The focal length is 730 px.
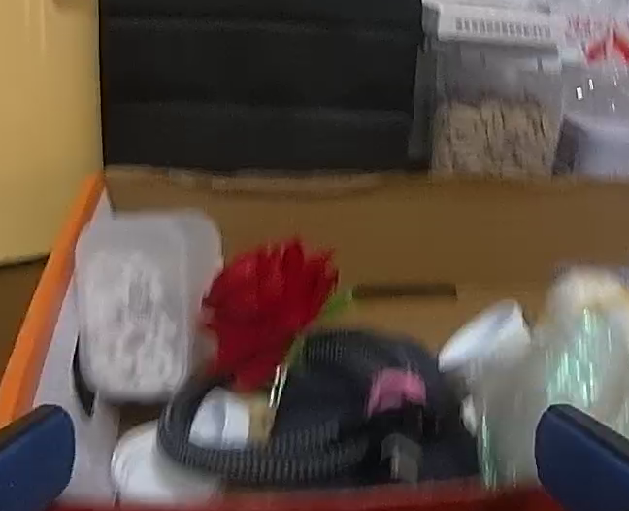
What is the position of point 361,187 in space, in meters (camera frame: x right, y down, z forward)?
(0.024, -0.035, 0.368)

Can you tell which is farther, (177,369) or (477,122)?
(477,122)

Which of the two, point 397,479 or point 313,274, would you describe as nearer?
point 397,479

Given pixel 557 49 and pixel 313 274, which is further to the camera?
pixel 557 49

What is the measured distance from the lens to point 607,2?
0.60 metres

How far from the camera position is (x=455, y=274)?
400mm

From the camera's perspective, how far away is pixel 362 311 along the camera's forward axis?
380mm

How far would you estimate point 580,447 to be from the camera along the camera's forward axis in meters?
0.12

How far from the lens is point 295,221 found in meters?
0.37

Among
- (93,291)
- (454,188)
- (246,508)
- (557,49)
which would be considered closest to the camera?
(246,508)

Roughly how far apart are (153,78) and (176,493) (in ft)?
1.21

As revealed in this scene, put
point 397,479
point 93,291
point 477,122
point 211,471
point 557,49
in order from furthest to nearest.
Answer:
point 477,122, point 557,49, point 93,291, point 211,471, point 397,479

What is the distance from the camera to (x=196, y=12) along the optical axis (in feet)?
1.64

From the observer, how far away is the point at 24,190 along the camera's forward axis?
0.39 metres

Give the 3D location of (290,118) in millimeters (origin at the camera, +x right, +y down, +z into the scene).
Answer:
(-17, -101, 529)

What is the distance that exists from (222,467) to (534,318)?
23.1 centimetres

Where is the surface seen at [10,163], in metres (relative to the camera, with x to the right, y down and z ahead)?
(-0.172, -0.051, 0.383)

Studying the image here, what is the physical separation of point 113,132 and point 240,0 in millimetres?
136

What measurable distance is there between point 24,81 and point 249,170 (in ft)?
0.68

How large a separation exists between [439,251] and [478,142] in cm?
17.5

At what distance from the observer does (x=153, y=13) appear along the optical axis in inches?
19.63

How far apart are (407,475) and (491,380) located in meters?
0.04

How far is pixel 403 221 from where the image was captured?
38.1cm
